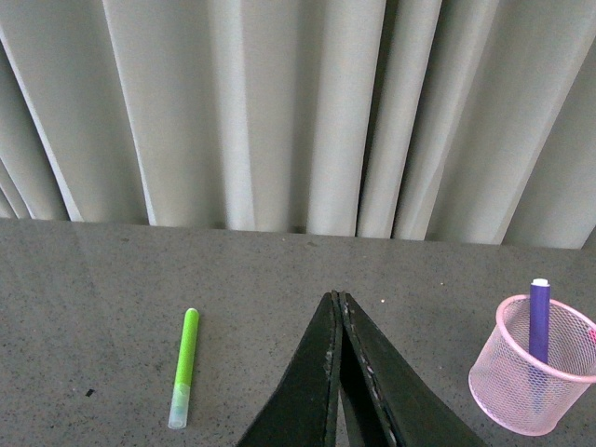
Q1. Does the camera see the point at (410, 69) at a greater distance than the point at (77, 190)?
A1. No

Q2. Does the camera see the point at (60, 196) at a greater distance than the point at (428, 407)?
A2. Yes

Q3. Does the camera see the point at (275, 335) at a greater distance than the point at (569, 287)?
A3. No

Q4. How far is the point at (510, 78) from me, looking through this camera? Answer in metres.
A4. 0.476 m

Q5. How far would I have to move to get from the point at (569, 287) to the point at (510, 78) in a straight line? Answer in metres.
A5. 0.299 m

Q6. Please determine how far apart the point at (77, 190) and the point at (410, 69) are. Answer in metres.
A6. 0.495 m

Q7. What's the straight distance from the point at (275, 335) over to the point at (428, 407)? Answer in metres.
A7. 0.372 m

